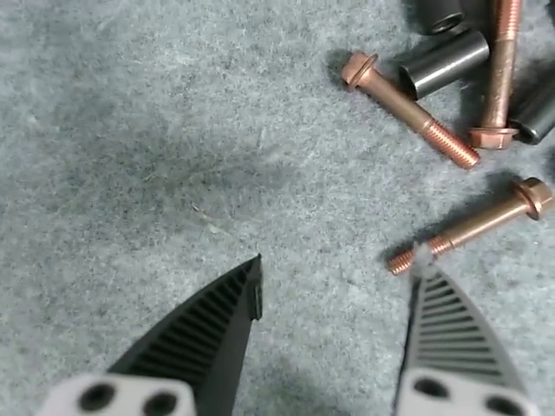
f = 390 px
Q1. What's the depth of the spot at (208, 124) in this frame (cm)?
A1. 20.3 cm.

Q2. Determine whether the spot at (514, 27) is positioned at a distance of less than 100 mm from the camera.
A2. No.

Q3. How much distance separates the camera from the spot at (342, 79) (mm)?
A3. 193 mm.

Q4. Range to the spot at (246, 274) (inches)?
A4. 4.8 in.

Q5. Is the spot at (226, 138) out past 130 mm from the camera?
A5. Yes.

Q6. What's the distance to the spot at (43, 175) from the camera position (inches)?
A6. 8.6 in.

